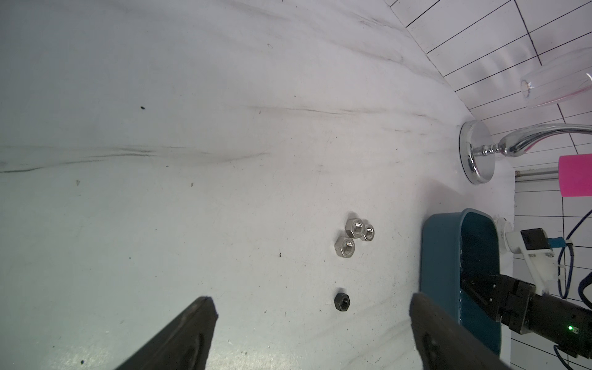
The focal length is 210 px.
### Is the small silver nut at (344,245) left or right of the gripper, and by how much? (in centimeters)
Right: 5.5 cm

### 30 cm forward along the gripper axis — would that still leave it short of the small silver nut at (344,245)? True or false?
False

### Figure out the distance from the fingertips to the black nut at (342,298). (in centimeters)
Approximately 19.2 cm

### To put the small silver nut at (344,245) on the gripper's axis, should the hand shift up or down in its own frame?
Down

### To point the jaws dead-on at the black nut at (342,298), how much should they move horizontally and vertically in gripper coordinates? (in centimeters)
Right: 5.0 cm; down: 14.9 cm

